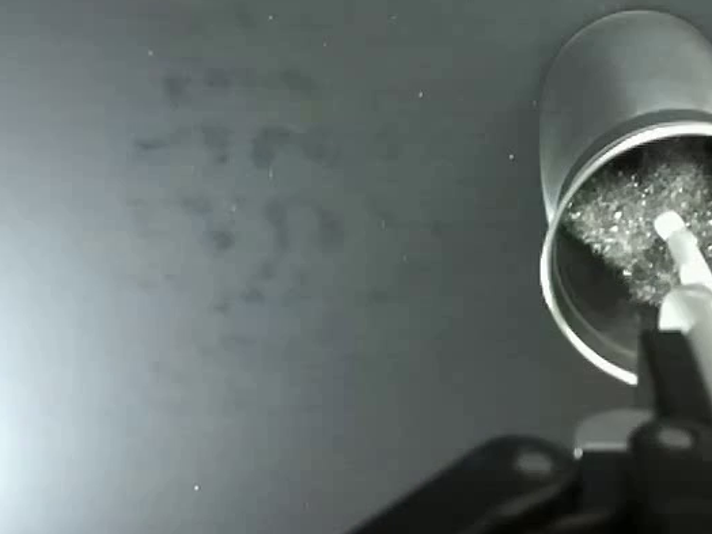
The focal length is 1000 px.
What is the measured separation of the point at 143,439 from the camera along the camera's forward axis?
62.5 centimetres

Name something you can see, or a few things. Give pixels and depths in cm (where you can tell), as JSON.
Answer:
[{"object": "grey bristles", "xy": [621, 201]}, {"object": "white-handled brush", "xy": [707, 324], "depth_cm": 15.6}]

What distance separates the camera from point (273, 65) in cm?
52.6

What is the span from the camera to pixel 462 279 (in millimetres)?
547

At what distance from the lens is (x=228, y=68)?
0.531 m

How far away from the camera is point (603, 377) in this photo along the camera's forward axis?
1.810 ft

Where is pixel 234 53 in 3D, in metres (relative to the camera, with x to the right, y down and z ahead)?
(-0.059, -0.108, 0.528)

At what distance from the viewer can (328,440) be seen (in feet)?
1.973

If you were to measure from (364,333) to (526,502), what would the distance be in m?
0.460

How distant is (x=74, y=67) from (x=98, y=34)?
23 millimetres

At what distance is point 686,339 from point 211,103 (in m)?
0.416

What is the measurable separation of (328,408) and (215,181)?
145mm

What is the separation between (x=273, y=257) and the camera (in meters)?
0.565

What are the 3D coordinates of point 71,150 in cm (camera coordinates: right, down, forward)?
(-14.6, -6.1, 56.5)

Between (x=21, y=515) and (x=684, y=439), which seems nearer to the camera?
(x=684, y=439)

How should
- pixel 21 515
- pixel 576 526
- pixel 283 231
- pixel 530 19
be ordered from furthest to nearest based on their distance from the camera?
1. pixel 21 515
2. pixel 283 231
3. pixel 530 19
4. pixel 576 526

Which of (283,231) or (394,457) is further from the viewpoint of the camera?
(394,457)

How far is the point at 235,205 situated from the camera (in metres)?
0.558
